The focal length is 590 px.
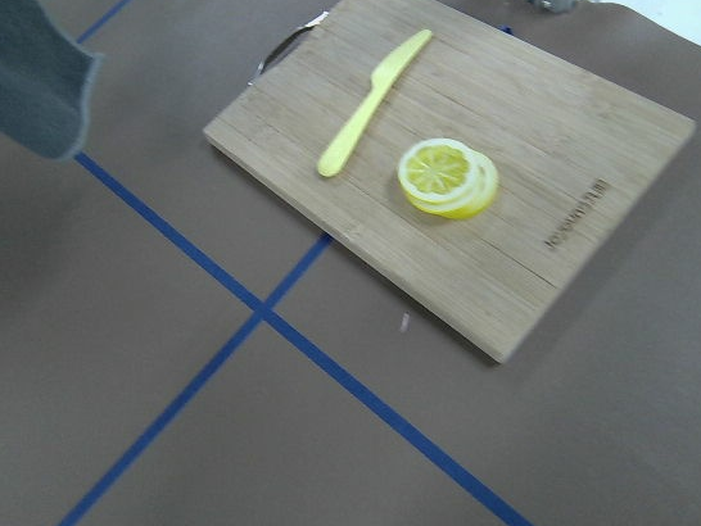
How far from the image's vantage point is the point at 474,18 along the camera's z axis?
54.3cm

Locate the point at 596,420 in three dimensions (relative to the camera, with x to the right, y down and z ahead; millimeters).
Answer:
(158, 101, 387)

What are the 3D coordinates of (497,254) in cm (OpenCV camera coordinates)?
(10.7, -0.6, 43.6)

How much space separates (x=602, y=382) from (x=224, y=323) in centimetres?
27.7

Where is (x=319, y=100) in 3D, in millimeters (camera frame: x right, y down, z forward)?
(-28, -146, 533)

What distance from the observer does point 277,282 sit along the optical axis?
0.47 metres

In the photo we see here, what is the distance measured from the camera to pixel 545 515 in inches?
14.49

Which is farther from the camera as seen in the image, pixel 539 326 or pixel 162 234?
pixel 162 234

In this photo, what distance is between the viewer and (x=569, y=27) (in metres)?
0.53

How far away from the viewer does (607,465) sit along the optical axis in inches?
14.75

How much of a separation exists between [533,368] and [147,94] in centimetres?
45.1

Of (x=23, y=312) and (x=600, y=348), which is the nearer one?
(x=600, y=348)

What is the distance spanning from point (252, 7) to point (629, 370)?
501 millimetres

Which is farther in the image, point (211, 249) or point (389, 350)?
point (211, 249)

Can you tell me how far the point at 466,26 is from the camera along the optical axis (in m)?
0.54

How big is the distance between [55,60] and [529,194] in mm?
356

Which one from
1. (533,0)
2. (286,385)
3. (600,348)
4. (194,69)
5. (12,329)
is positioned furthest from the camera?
(194,69)

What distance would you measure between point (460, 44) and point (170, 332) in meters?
0.35

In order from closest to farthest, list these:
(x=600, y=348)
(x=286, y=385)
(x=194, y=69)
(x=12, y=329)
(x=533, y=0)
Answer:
(x=600, y=348) < (x=286, y=385) < (x=12, y=329) < (x=533, y=0) < (x=194, y=69)

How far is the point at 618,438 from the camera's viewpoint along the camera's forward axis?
0.38m

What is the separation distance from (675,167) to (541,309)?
0.527ft

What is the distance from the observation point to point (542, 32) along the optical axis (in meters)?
0.54

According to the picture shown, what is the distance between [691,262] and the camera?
1.384 feet
